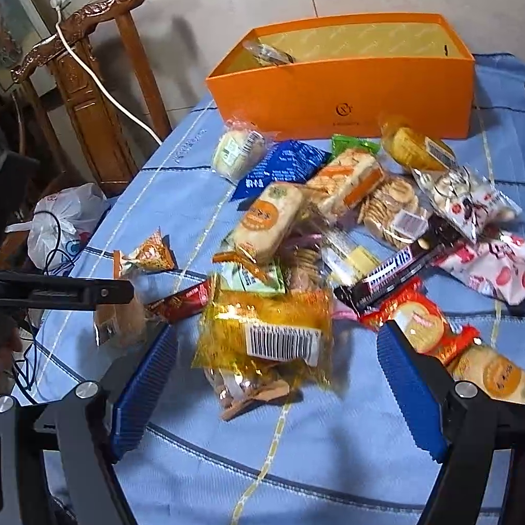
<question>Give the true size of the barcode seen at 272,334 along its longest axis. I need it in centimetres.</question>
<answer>About 5.3 cm</answer>
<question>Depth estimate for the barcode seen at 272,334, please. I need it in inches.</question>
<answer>About 8.1 in</answer>
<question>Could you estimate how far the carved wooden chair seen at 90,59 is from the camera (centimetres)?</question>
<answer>About 55.0 cm</answer>
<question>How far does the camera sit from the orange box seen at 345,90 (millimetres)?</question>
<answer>About 343 mm</answer>
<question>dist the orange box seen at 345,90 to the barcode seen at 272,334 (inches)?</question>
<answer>About 11.3 in</answer>
